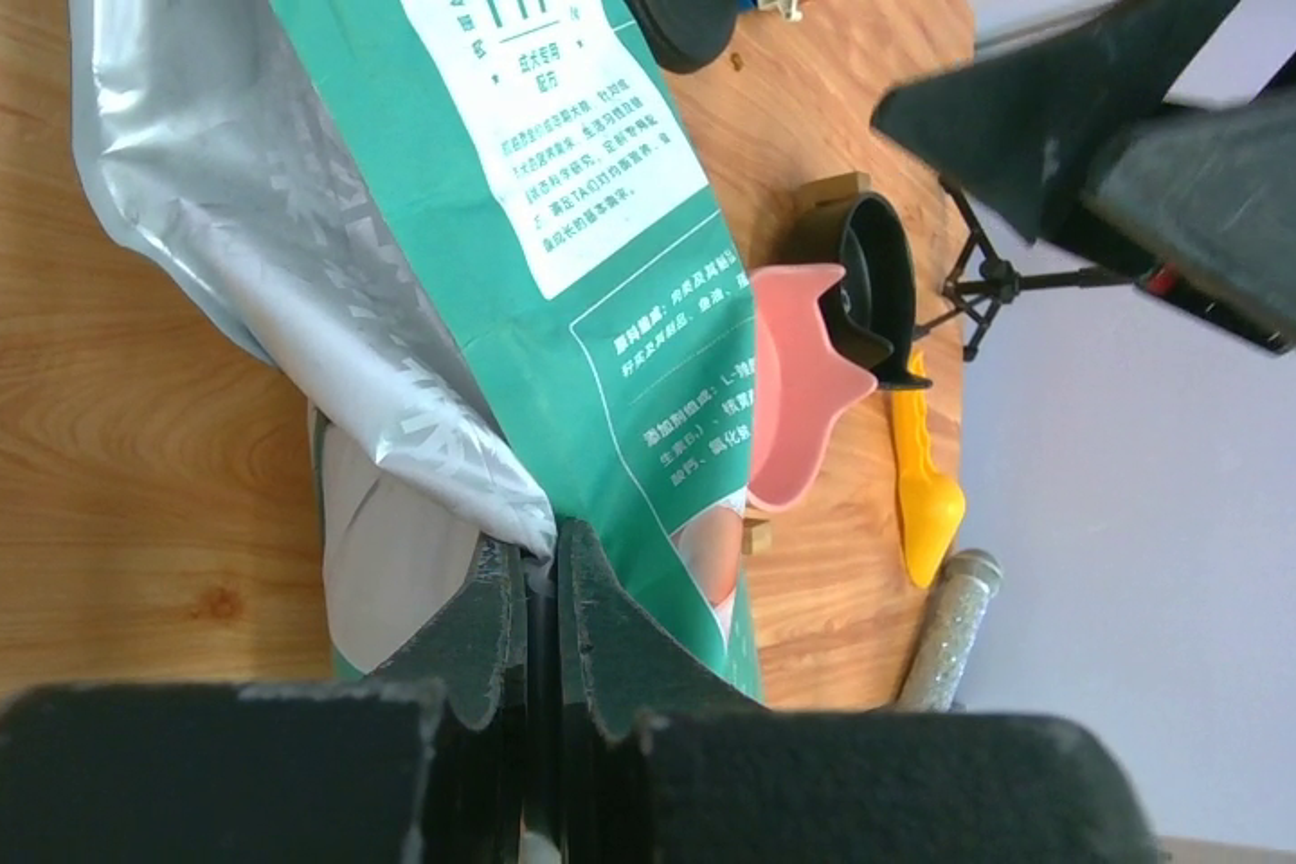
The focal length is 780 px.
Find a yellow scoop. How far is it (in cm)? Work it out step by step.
Position in the image: (931, 499)
Edges: (897, 490), (956, 483)
Size in the image = sqrt((956 - 897)**2 + (490 - 483)**2) = 59 px
Actual size ~ 5.2 cm
Distance = focal length * actual size / size in the image = 780 * 5.2 / 59 = 68.7 cm
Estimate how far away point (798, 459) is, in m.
0.45
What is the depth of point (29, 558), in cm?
21.0
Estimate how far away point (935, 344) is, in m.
0.75
